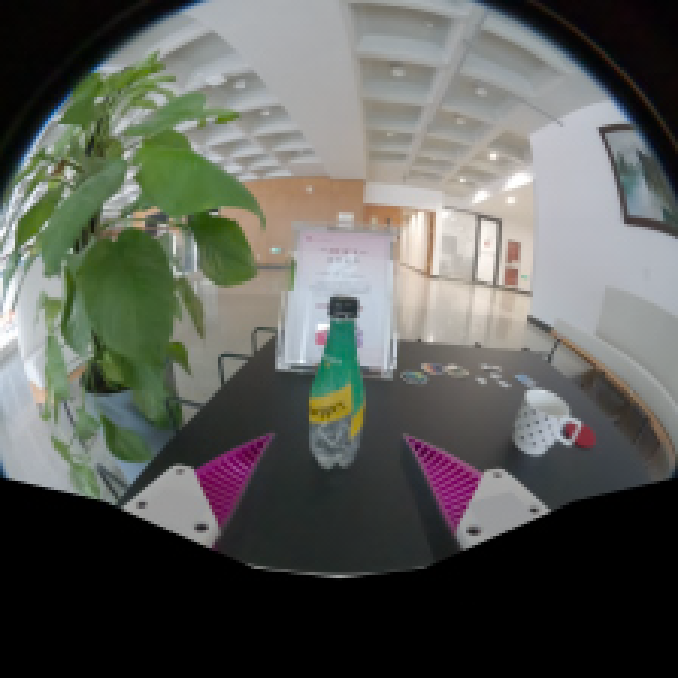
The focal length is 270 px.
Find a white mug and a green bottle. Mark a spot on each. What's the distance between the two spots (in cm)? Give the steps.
White mug: pixel (543, 416), depth ≈ 28.0 cm
Green bottle: pixel (337, 394), depth ≈ 26.5 cm
Difference across the image ≈ 29.8 cm
Depth difference = 28.0 − 26.5 = 1.5 cm
Distance = √(difference across the image² + depth difference²) = √(29.8² + 1.5²) = 29.8 cm
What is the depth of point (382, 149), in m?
4.335
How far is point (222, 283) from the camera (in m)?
0.613
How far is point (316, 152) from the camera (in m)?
4.513
